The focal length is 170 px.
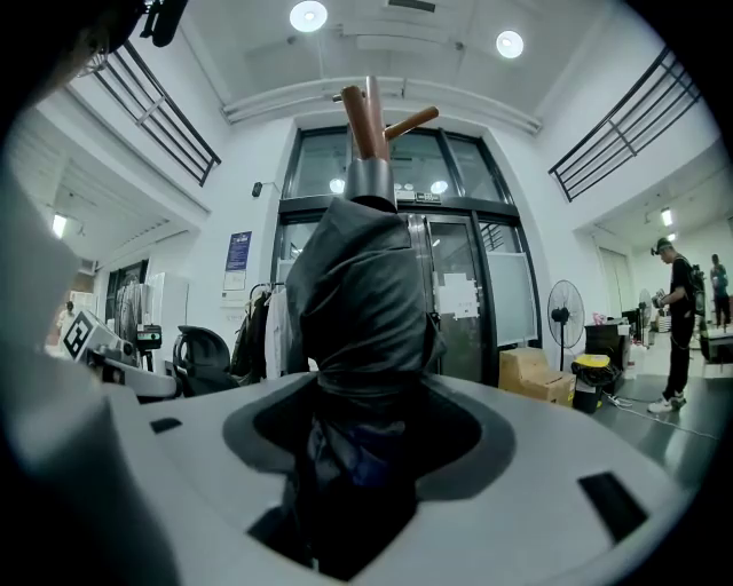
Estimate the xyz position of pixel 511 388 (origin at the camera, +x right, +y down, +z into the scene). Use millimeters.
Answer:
(1429, 972, 1282)

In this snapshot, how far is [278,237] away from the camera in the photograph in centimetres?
193.1

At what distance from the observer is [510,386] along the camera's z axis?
1.30 m

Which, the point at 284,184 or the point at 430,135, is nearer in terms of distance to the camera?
the point at 284,184

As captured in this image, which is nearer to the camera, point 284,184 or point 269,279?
point 269,279

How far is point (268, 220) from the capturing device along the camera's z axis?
5.610 feet

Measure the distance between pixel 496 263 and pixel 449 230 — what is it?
0.75 meters

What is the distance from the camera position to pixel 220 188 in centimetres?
174.6

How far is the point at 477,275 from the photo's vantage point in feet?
6.11

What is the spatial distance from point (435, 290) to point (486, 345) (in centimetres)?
90.9

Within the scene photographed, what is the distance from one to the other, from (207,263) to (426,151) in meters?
3.52

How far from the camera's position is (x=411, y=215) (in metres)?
1.96

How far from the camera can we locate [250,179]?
1.75 metres

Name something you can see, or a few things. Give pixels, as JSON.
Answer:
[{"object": "umbrella", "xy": [360, 303]}]

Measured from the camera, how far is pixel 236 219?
1.65 m

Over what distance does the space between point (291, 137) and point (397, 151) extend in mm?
1685

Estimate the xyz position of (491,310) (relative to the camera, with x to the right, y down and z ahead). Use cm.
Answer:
(143.5, 23.2, 173.4)
